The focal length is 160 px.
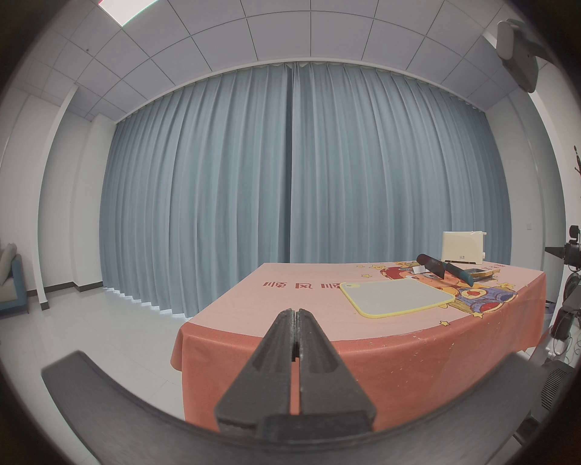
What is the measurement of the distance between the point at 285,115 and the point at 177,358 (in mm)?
1672

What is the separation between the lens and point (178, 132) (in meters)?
1.348

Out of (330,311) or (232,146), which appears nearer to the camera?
(330,311)

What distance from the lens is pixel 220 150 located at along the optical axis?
1.284 m

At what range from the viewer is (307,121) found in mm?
1253

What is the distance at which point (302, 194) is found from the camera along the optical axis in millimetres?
1234

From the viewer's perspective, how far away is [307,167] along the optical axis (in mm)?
1252

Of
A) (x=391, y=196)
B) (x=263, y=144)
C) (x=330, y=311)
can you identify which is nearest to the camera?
(x=330, y=311)

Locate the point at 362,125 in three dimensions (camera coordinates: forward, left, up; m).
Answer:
(1.205, -0.668, 0.990)

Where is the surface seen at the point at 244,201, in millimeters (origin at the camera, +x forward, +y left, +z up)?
(1278, 385, 257)

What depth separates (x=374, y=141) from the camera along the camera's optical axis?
1.198 meters

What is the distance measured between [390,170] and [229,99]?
69.17 inches

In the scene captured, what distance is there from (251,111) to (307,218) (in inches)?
47.19

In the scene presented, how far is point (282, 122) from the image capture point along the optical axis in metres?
1.243

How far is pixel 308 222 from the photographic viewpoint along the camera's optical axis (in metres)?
1.238

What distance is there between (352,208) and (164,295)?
207.2 centimetres

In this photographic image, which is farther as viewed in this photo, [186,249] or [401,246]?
[186,249]

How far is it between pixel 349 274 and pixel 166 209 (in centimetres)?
171.7

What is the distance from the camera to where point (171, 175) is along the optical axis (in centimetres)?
133.7

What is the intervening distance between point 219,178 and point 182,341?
4.445ft

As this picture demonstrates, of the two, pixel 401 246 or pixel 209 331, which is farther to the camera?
pixel 401 246

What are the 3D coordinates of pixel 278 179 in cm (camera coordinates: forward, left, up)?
(122.5, 9.7, 41.8)

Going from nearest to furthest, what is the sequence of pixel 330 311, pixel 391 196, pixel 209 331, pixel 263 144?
pixel 209 331 < pixel 330 311 < pixel 391 196 < pixel 263 144
